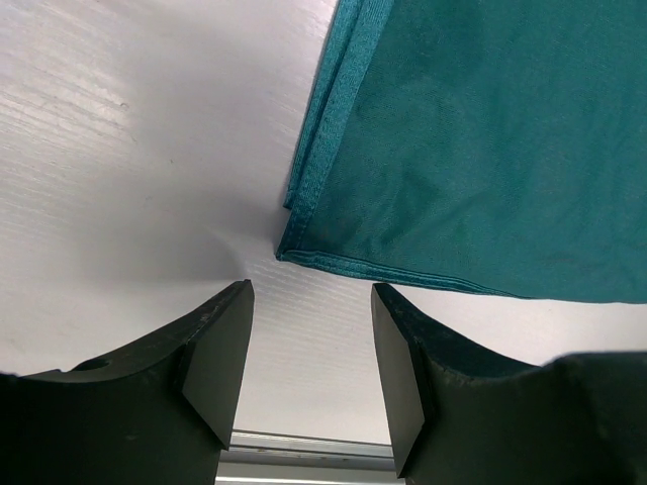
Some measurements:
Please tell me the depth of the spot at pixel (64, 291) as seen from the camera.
~14.2 cm
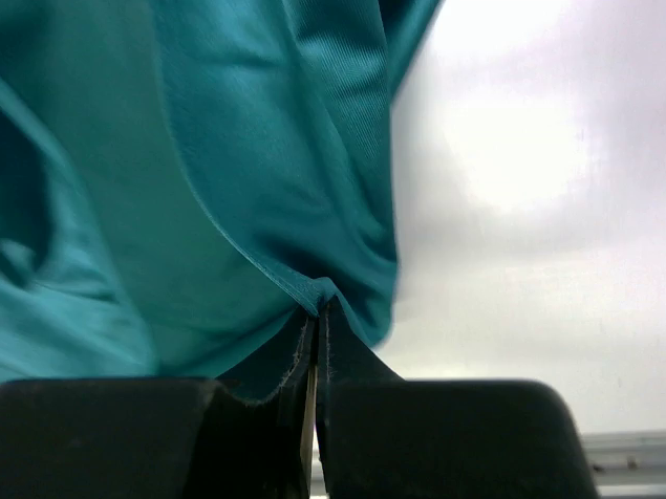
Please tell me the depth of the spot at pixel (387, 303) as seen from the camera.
~17.7 cm
